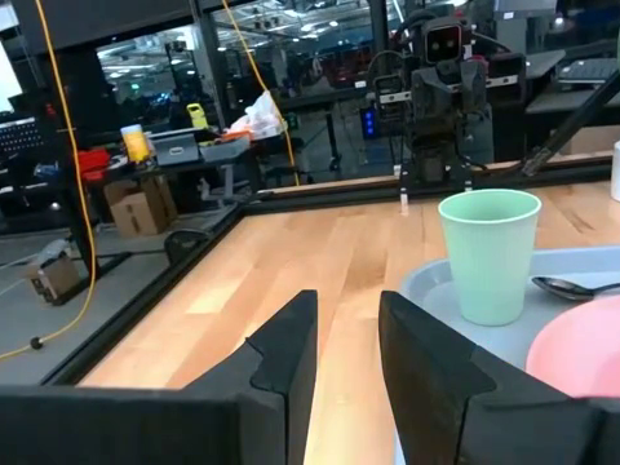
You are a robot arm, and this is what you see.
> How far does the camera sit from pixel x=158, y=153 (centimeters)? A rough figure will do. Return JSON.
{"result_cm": 215}
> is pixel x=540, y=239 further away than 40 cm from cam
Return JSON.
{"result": true}
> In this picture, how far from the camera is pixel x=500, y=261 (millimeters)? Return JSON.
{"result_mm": 355}
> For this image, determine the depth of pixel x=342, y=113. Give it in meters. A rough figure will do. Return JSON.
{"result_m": 3.60}
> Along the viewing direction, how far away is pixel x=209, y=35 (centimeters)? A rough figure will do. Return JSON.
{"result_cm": 345}
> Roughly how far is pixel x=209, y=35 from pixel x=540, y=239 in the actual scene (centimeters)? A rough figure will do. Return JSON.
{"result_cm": 354}
